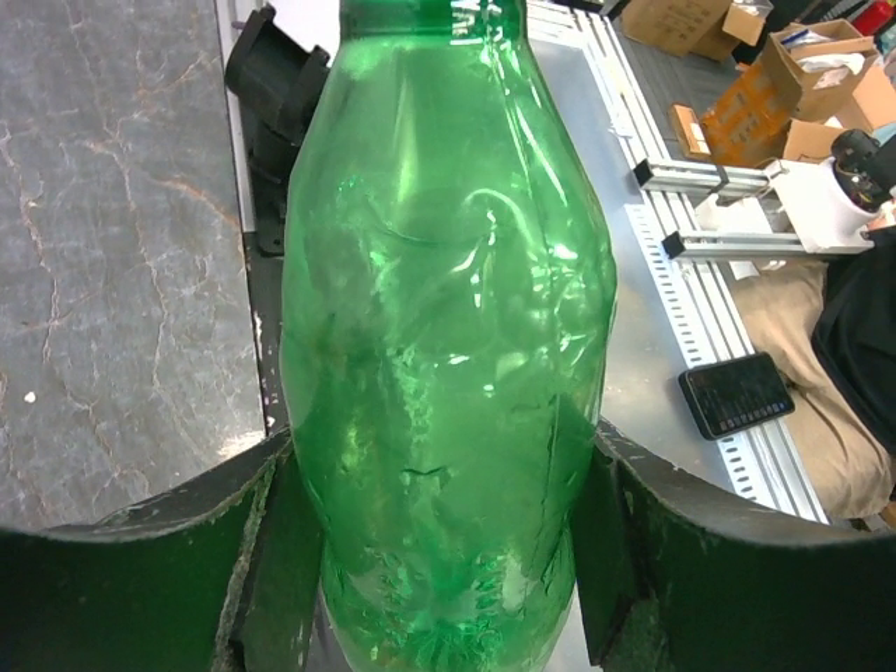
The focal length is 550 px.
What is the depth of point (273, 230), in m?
0.487
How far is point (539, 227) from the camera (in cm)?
8.5
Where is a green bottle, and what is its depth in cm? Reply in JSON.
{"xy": [450, 279], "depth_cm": 8.2}
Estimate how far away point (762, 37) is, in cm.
258.3
